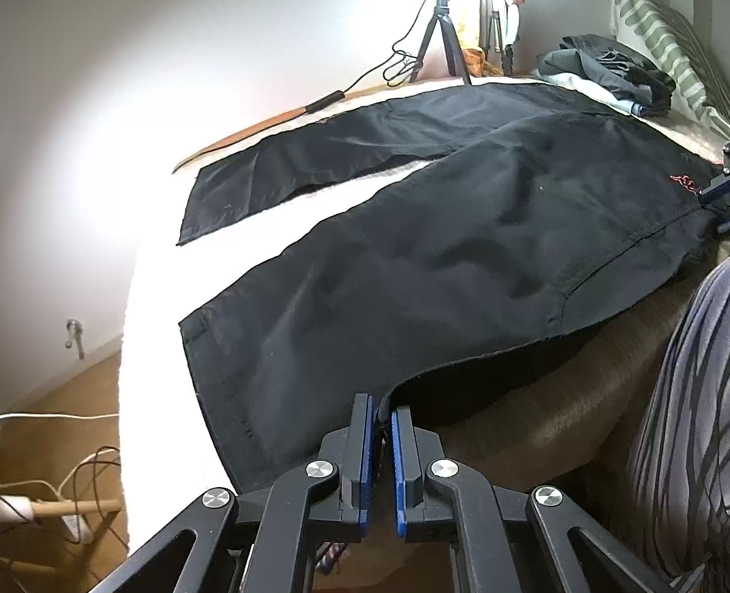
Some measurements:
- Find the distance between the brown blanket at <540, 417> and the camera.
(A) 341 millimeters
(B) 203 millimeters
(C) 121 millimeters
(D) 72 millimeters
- (C)
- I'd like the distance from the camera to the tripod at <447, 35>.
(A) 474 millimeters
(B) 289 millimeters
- (A)
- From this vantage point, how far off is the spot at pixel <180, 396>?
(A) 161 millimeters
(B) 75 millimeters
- (A)
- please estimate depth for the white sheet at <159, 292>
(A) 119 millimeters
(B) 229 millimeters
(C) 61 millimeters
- (B)
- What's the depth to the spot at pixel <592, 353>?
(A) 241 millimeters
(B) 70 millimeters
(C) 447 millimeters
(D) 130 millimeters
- (D)
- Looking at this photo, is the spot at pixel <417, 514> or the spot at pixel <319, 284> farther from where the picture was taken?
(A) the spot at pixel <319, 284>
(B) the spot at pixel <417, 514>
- (A)
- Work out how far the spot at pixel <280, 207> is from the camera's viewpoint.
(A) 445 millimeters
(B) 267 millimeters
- (B)
